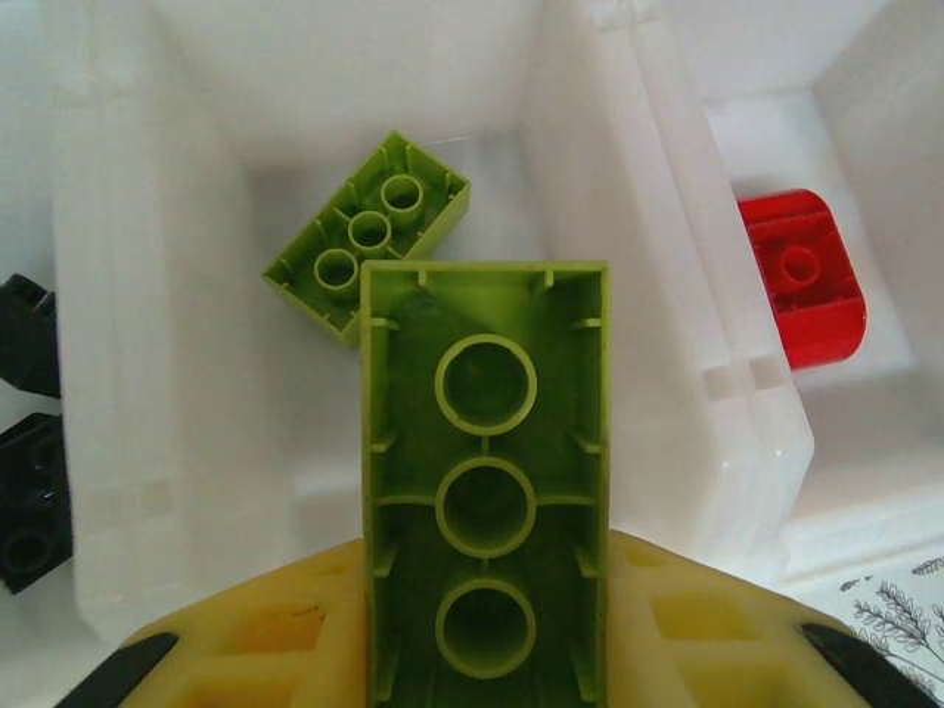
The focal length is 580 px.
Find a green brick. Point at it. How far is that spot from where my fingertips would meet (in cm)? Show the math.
Where the fingertips would meet: pixel (488, 565), depth ≈ 9.4 cm
Green brick: pixel (487, 354), depth ≈ 7.8 cm
Ahead = object depth - fingertip depth = 7.8 - 9.4 = -1.6 cm
Right of the fingertips ≈ 0.0 cm
Down from the fingertips ≈ -3.4 cm
Total distance = sqrt(ahead^2 + right^2 + down^2) = sqrt((-1.6)^2 + 0.0^2 + (-3.4)^2) = 3.8 cm
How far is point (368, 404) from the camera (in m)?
0.07
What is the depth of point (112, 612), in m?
0.10
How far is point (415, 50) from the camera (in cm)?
16.4
